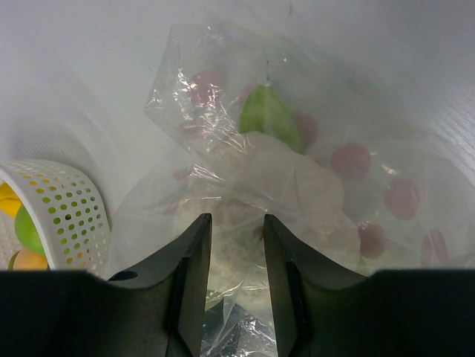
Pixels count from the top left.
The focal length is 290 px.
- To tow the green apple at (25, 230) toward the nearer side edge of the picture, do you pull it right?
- no
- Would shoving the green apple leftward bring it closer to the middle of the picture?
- no
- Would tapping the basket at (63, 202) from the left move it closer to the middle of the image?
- yes
